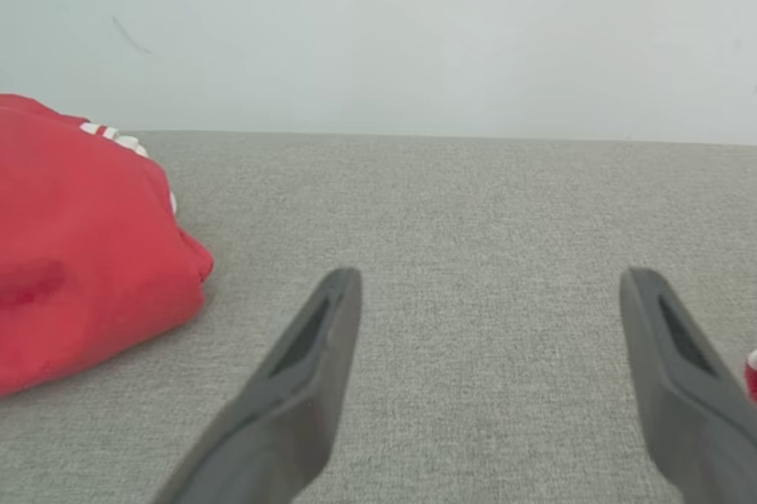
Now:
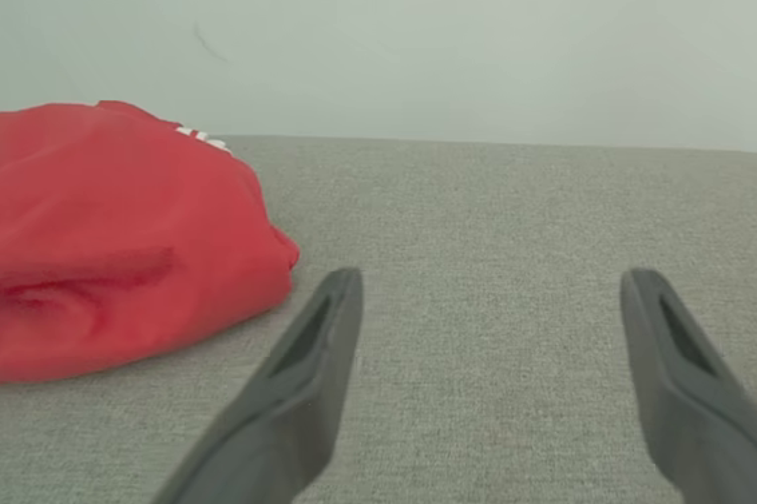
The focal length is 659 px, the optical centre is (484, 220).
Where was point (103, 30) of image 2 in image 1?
[11, 18]
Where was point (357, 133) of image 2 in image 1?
[294, 127]
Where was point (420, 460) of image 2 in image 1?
[349, 493]
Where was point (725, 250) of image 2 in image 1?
[677, 247]
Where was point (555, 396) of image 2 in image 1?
[500, 413]
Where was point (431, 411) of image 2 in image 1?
[362, 435]
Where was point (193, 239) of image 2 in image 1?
[87, 250]
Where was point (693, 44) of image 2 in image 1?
[640, 34]
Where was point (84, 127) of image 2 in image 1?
out of view
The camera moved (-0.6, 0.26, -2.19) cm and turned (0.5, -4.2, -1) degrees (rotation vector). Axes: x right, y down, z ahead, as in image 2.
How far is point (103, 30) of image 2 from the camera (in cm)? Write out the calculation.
Match in image 1: (11, 18)
Lens distortion: too large to triangulate
Depth by eye ≈ 56.7 cm
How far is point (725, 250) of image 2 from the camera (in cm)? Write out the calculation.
Match in image 1: (677, 247)
Lens distortion: small
Corrected for the turn = (677, 247) rotated by (-0.5, 4.2, 1) degrees = (730, 257)
Shift in y = 257 − 250 = 7 px, too small to triangulate
Depth by eye ≈ 32.3 cm
